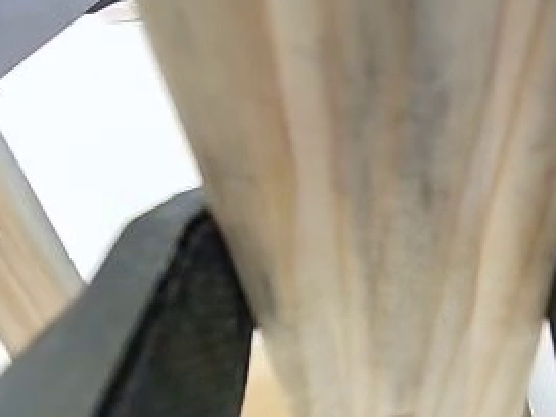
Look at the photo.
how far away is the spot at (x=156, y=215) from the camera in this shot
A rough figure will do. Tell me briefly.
The spot at (x=156, y=215) sits 79 millimeters from the camera.
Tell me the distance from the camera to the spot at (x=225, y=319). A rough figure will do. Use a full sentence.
From the lens, the spot at (x=225, y=319) is about 81 millimeters away.
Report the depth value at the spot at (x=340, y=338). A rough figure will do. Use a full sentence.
The distance between the lens and the spot at (x=340, y=338) is 84 millimeters.
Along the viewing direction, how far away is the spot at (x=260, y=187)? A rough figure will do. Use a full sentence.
The distance between the camera and the spot at (x=260, y=187) comes out to 71 millimeters.
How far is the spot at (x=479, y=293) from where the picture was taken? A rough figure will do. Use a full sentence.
Seen from the camera, the spot at (x=479, y=293) lies at a depth of 77 millimeters.
